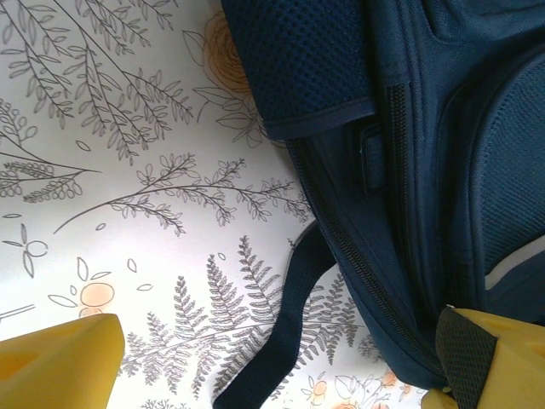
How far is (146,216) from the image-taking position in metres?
0.148

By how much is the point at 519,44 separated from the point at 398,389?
0.250 metres

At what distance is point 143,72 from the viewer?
5.50 inches

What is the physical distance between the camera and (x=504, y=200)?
157mm

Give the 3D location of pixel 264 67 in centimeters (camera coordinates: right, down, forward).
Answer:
(-0.4, -5.3, 12.7)

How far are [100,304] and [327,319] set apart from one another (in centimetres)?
13.4

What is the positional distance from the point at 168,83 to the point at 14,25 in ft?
0.178

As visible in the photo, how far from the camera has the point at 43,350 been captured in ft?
0.227

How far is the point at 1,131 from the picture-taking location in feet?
0.389

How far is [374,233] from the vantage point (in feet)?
0.520

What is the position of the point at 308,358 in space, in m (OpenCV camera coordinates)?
(0.021, 0.097, 0.210)

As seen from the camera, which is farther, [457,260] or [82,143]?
[457,260]

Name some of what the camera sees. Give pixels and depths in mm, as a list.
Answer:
- flat dark strap [285, 314]: 191 mm

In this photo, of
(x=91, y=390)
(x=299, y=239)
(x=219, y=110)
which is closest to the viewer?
(x=91, y=390)

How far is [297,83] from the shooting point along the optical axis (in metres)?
0.126

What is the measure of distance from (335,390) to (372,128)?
18.2 cm

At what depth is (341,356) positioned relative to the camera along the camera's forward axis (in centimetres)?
22.5
